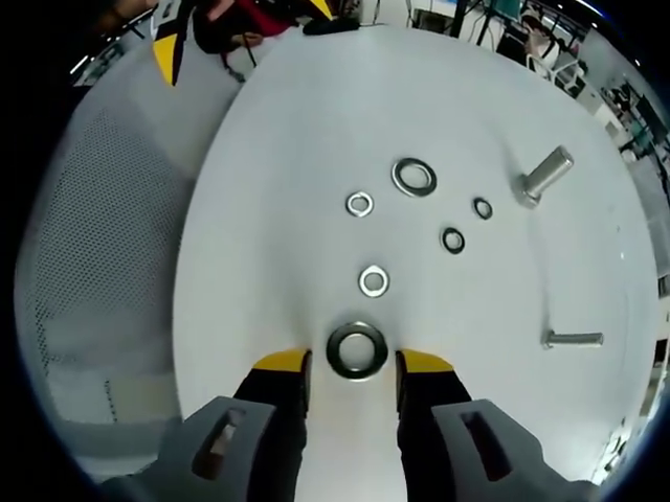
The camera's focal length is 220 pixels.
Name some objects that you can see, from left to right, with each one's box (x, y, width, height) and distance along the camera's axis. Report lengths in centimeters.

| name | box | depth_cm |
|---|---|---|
| black rubber ring | [327, 322, 61, 59] | 12.0 |
| metal washer | [358, 265, 31, 33] | 13.3 |
| metal washer | [392, 158, 45, 40] | 15.3 |

